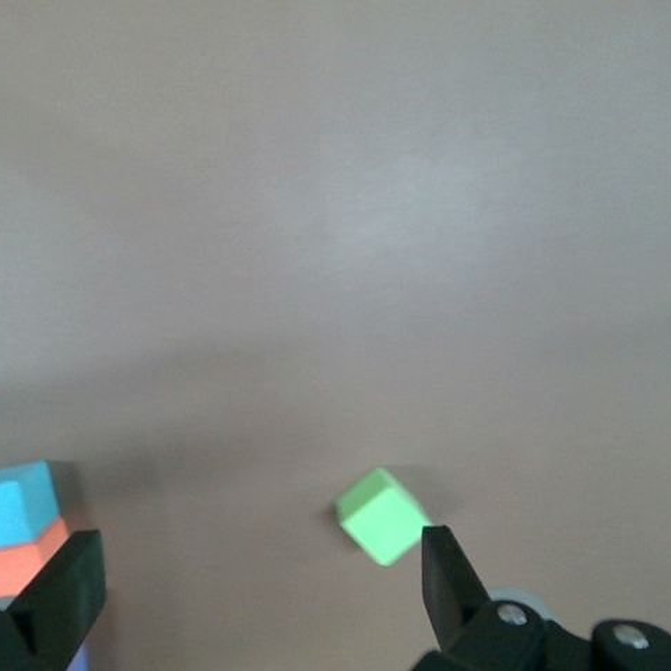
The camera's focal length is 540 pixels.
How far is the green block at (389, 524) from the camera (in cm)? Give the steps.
Actual size ~ 7.8 cm
Opposite edges: (354, 487), (411, 547)
Size in pixels = sqrt((411 - 354)**2 + (547 - 487)**2) = 83 px
Depth = focal length * actual size / size in pixels = 540 * 7.8 / 83 = 50.7 cm
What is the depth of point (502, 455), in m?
0.56
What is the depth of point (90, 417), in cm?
55.1
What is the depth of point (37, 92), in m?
0.52
